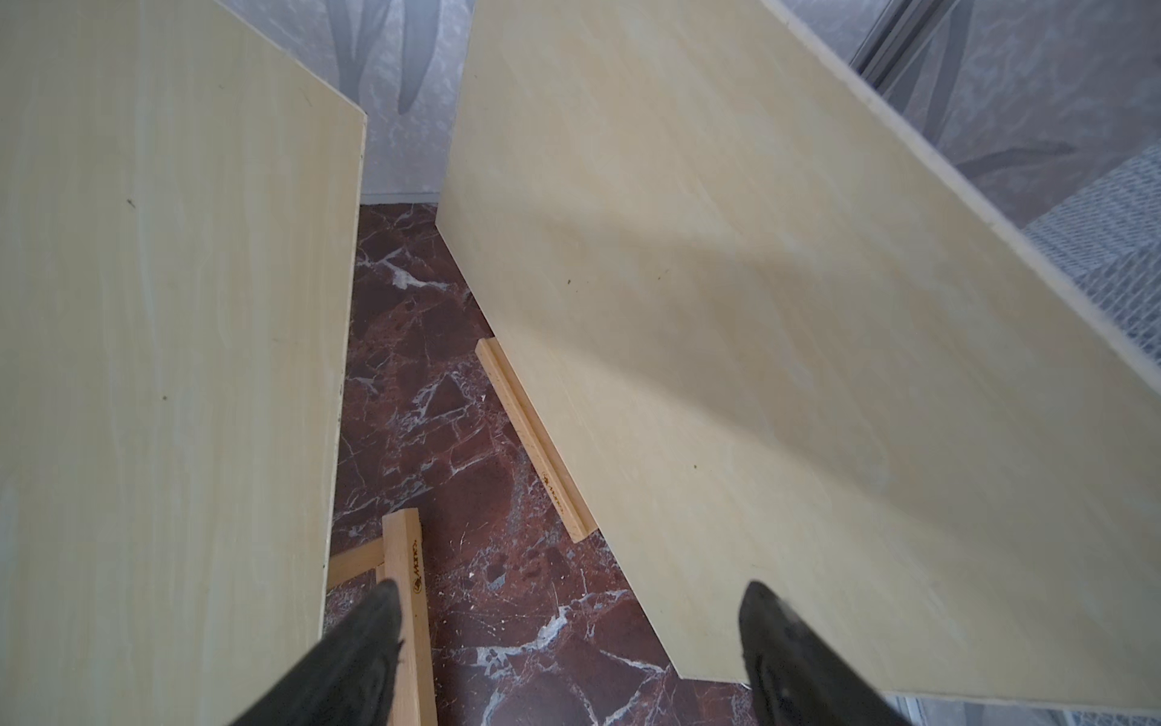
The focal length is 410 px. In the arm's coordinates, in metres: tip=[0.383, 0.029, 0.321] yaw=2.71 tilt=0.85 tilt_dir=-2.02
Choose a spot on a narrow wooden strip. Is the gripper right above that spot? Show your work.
Narrow wooden strip: pixel (533, 441)
Going straight down, the gripper lands at: (560, 556)
Offset right in the image ≈ -0.027 m
Offset up in the image ≈ 0.089 m
Image right, in the arm's axes = (cos(yaw), sin(yaw)) = (cos(2.71), sin(2.71)) = (-0.908, 0.418)
Image up, in the arm's axes = (-sin(yaw), cos(yaw)) = (-0.418, -0.908)
Move = offset right * image right + offset up * image up = -0.027 * (-0.908, 0.418) + 0.089 * (-0.418, -0.908) = (-0.013, -0.092) m
New position = tip + move = (0.383, 0.029) + (-0.013, -0.092) = (0.370, -0.063) m
Length of the move = sqrt((-0.013)^2 + (-0.092)^2) = 0.093 m
Lined up (within 0.02 m)? 0.093 >= 0.02, so no
